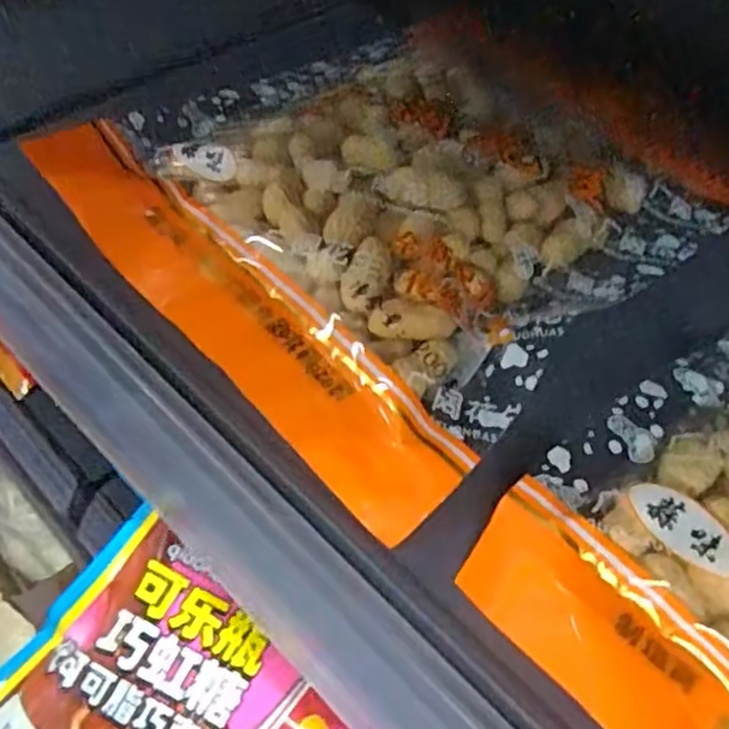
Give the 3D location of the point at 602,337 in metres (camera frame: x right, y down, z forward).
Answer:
(0.082, -0.009, 0.250)

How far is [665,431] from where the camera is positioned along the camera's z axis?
0.231 meters

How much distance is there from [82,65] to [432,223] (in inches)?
7.90

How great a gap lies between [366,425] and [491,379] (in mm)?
48

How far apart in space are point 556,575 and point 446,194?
0.141m

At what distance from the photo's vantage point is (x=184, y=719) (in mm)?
310

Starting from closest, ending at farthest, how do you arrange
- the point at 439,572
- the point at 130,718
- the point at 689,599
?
the point at 689,599 → the point at 439,572 → the point at 130,718

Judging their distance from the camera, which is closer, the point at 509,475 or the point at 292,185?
the point at 509,475

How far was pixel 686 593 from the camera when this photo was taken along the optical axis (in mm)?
194

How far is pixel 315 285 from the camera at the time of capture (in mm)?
255

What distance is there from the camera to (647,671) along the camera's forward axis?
187mm

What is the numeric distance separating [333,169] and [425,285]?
0.062 m

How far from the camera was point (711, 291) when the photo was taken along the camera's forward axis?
28.2 centimetres

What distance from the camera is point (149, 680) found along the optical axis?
314mm

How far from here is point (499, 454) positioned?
0.225 m

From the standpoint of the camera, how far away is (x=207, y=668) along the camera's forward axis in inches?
12.50

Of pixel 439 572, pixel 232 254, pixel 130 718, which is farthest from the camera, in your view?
pixel 130 718

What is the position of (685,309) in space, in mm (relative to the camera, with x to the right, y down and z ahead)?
(121, -21, 273)

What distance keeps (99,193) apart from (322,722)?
0.770 ft

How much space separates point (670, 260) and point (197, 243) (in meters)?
0.185

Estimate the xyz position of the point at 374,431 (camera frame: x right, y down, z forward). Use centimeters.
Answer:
(0.3, 2.1, 22.8)

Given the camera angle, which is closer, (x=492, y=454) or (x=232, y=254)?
(x=492, y=454)

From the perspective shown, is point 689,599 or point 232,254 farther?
point 232,254
